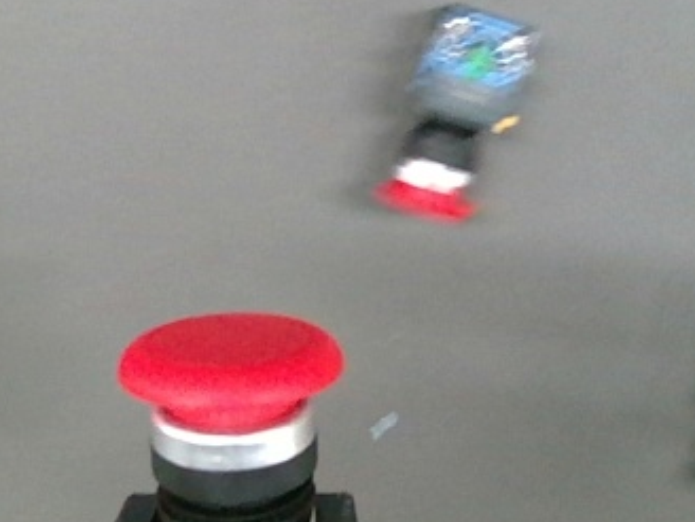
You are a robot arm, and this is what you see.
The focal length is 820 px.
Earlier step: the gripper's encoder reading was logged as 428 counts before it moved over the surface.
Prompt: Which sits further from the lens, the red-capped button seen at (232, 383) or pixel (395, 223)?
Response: pixel (395, 223)

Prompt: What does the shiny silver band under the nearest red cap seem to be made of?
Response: Metal, by the look of it

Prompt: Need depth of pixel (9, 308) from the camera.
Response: about 0.358 metres

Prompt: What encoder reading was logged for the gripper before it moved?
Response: The logged encoder reading was 428 counts.

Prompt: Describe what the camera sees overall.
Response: A red mushroom-shaped button with a silver collar and black base stands at the bottom left, in front of a plain grey surface. Farther up lies a blurry device with a similar red cap at one end, a white band, a dark middle and a blue and green section at the other end. A small pale scrap is also visible on the grey surface.

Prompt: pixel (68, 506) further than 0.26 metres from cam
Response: yes

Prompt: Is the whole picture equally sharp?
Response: No, the button at the bottom left is fairly clear, but the device near the top is blurred.

